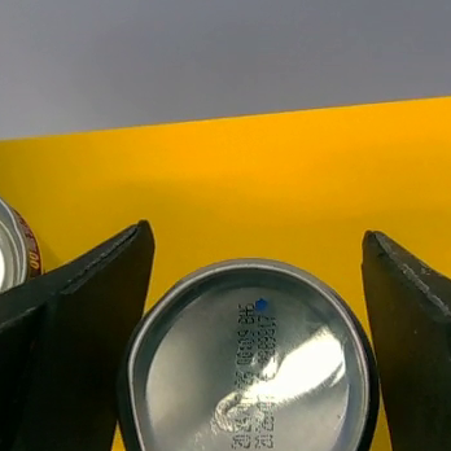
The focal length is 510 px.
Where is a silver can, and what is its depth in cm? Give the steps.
Location: (249, 375)
Endpoints: (119, 373), (376, 373)
Apparent size = 376 - 119 = 257 px
Actual size ≈ 5.1 cm
Depth = focal length · actual size / apparent size = 510 · 5.1 / 257 = 10.1 cm
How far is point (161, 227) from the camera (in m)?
0.252
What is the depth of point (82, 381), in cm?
9.7
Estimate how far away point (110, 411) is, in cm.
11.3
